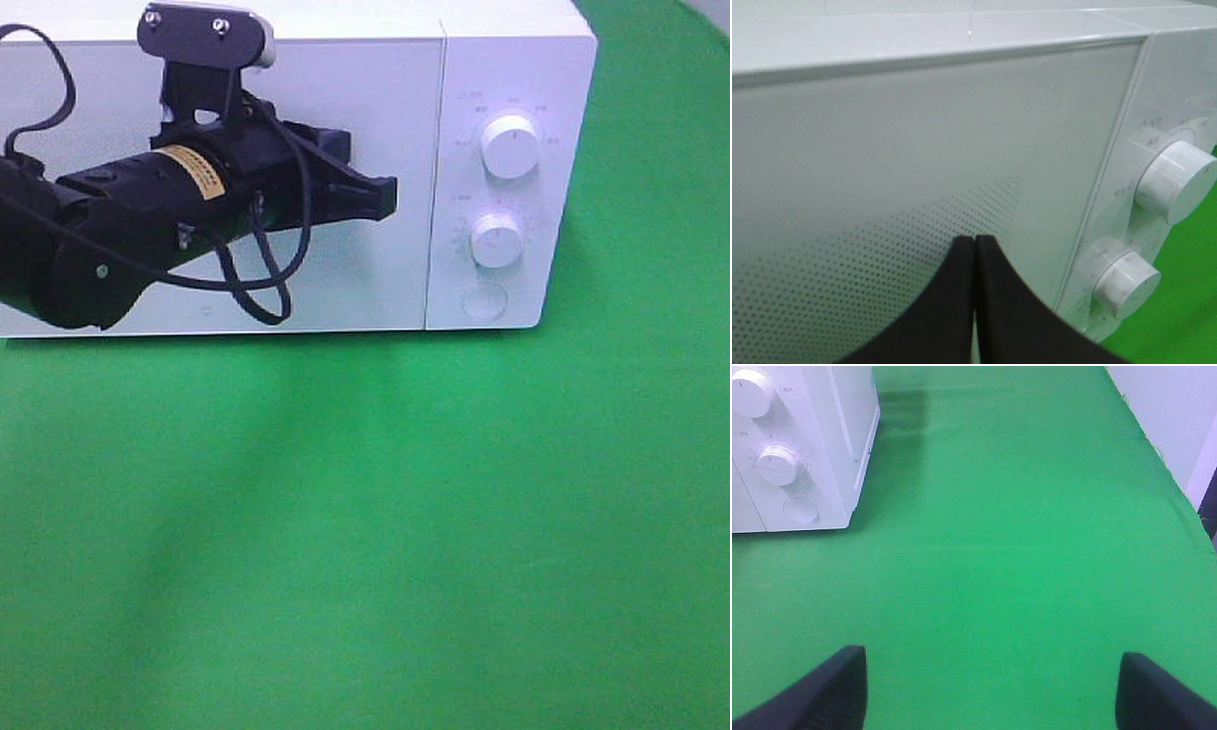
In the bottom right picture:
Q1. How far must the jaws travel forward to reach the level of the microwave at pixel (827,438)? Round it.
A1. 0.37 meters.

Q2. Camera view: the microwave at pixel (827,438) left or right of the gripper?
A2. Left.

